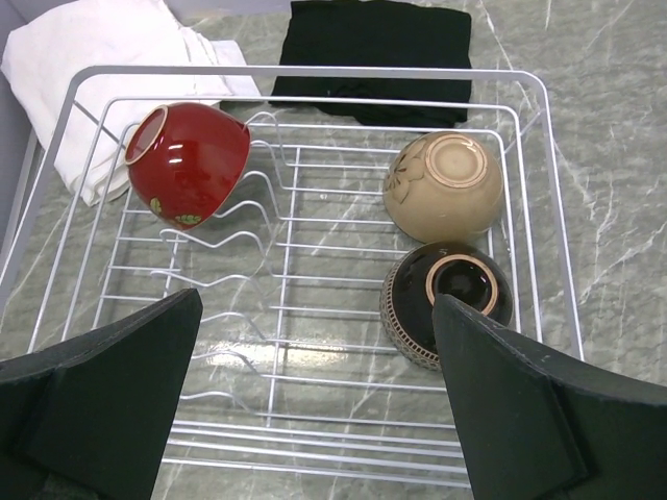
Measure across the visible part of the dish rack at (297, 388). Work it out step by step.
True size ~ 34.3 cm
Edge pixels: (289, 471), (296, 66)
Apparent size = sqrt((296 - 289)**2 + (471 - 66)**2) = 405 px
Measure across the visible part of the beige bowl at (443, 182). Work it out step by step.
True size ~ 10.3 cm
Edge pixels: (384, 187), (502, 187)
Apparent size = 502 - 384 = 118 px
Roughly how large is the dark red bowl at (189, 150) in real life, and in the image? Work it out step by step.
True size ~ 10.1 cm
Edge pixels: (151, 211), (216, 109)
Apparent size = sqrt((216 - 151)**2 + (211 - 109)**2) = 121 px
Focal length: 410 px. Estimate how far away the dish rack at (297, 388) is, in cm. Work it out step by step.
Distance = focal length * true size / apparent size = 410 * 34.3 / 405 = 34.7 cm
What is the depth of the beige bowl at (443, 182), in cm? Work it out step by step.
Distance = focal length * true size / apparent size = 410 * 10.3 / 118 = 35.8 cm
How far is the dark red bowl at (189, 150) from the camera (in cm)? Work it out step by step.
Distance = focal length * true size / apparent size = 410 * 10.1 / 121 = 34.2 cm
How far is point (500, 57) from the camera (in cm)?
48.1
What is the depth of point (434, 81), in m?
0.449
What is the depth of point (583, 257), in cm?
39.4
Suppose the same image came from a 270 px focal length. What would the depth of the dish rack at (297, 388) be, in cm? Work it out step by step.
Distance = focal length * true size / apparent size = 270 * 34.3 / 405 = 22.9 cm
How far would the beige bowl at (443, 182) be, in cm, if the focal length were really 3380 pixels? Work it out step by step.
Distance = focal length * true size / apparent size = 3380 * 10.3 / 118 = 295.0 cm
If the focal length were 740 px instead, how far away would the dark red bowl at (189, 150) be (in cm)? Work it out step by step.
Distance = focal length * true size / apparent size = 740 * 10.1 / 121 = 61.8 cm
